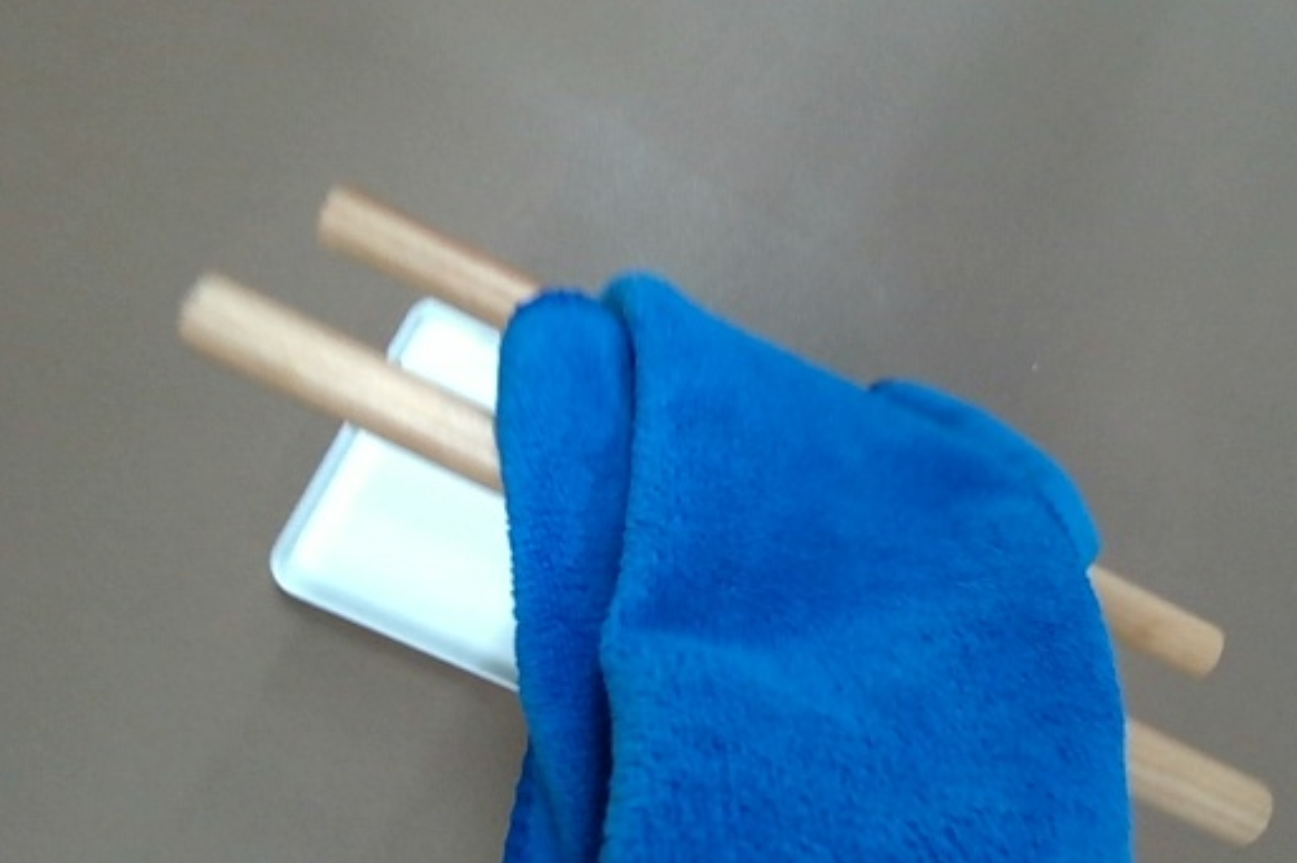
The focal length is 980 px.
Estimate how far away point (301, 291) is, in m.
0.320
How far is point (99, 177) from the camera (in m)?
0.317
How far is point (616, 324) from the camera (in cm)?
15.5
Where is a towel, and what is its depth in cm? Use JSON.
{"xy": [823, 765], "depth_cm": 10.8}
